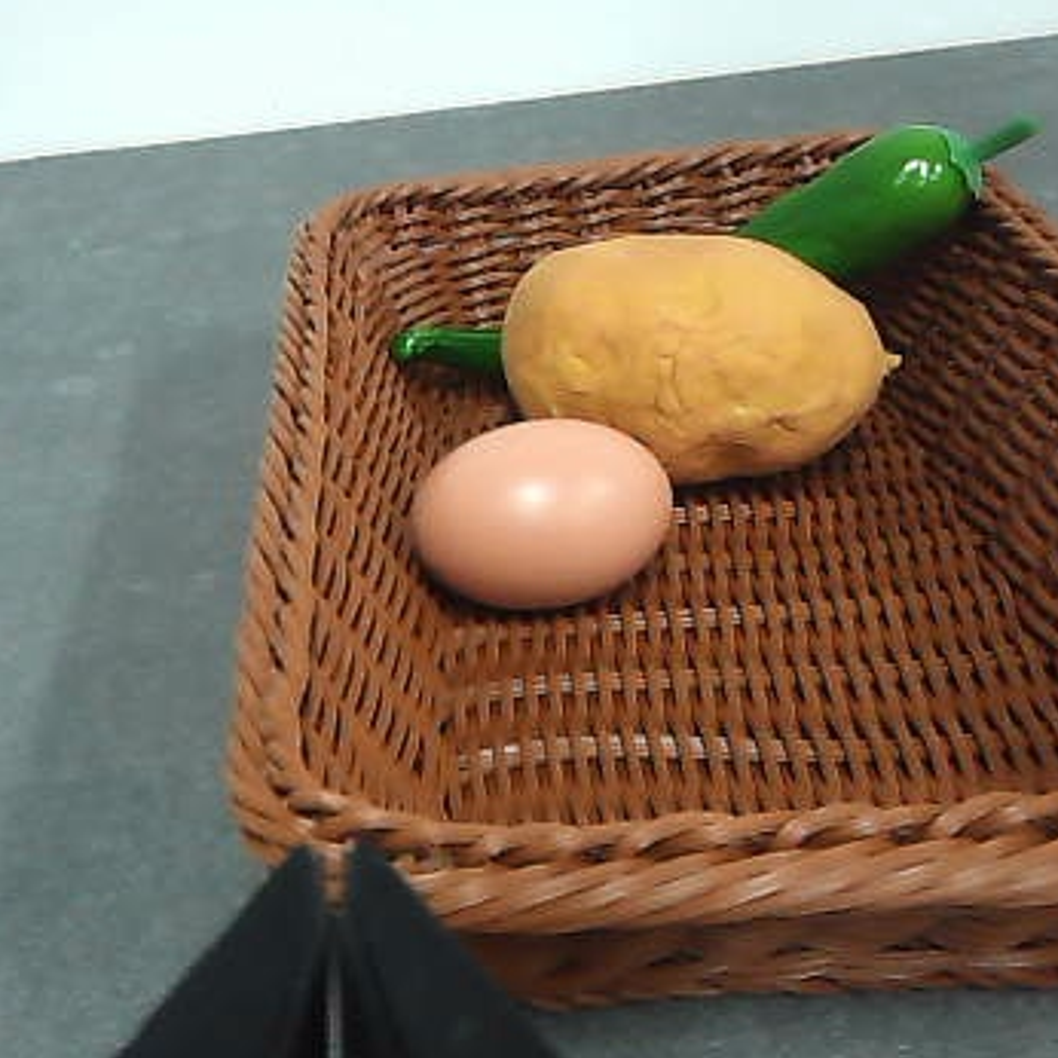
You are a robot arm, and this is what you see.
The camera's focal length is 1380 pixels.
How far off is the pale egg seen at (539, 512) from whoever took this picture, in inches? Approximately 12.0 in.
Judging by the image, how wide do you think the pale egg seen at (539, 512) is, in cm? Best guess: 6.0 cm.
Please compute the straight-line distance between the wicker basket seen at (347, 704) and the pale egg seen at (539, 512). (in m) Around 0.077 m, point to point.
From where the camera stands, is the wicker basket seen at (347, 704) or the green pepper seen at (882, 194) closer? The wicker basket is closer.
